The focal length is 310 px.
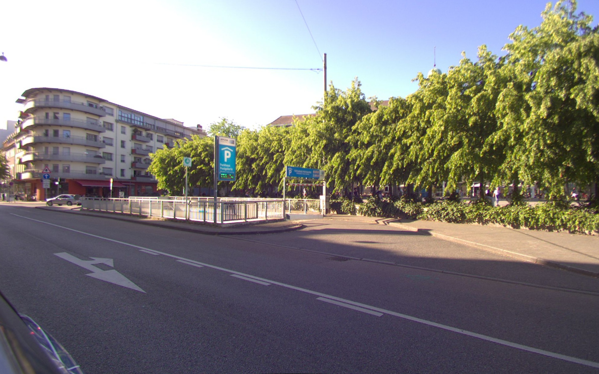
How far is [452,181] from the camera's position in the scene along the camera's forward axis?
14.0 m

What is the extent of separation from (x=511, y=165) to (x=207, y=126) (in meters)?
47.0

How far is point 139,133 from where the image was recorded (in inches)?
2653

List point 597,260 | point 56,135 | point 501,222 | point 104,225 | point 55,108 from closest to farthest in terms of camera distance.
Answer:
point 597,260, point 501,222, point 104,225, point 55,108, point 56,135

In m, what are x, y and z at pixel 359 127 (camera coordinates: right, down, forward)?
(3.61, -3.15, 17.39)

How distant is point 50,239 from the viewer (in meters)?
10.1

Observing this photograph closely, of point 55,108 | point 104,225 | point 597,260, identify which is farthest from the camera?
point 55,108

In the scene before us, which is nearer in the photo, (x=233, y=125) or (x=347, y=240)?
(x=347, y=240)

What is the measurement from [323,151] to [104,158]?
51.9 metres

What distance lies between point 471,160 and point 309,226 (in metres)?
7.39

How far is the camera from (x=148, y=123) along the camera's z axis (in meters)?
68.7

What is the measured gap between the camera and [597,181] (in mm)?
10790

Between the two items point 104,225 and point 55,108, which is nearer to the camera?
point 104,225

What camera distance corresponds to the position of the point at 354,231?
12.7 m

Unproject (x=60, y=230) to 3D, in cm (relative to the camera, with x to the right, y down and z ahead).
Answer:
(-974, 180, 1293)

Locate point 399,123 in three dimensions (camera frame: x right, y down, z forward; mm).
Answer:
(5255, -3054, 15642)

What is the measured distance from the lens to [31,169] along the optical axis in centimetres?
5485

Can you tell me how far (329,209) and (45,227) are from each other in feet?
50.9

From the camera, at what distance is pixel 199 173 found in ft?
109

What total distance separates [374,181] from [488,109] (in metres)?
7.04

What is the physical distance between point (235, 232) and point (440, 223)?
9.18 meters

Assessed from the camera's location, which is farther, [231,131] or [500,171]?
[231,131]

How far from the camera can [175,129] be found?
77552mm
